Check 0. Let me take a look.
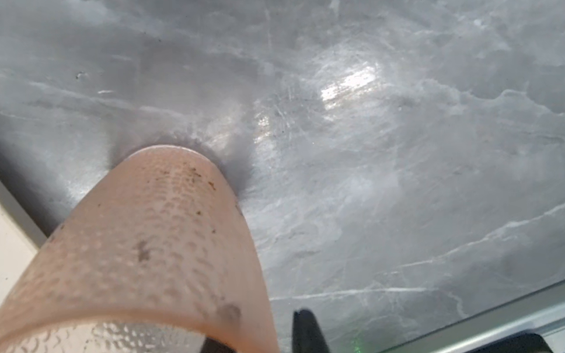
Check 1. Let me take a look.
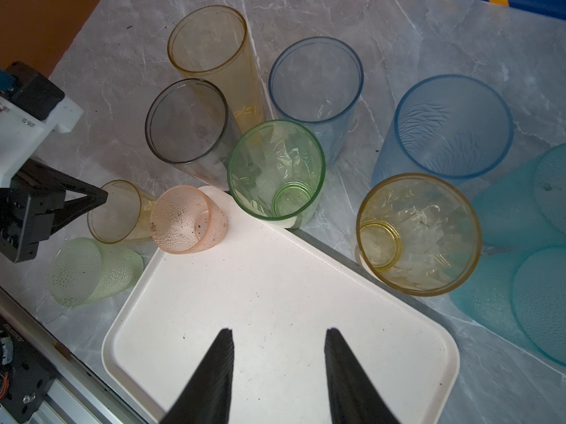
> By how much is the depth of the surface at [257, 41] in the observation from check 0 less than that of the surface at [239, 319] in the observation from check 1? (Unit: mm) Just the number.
183
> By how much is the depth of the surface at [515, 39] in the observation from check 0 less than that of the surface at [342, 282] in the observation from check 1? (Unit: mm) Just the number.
162
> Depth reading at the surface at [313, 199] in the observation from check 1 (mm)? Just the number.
187
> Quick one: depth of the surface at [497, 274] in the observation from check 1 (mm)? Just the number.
197
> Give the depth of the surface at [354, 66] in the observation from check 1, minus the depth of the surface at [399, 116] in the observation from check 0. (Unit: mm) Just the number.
55
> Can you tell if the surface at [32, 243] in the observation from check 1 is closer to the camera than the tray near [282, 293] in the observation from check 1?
yep
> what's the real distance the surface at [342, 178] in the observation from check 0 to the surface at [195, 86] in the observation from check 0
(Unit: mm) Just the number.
70
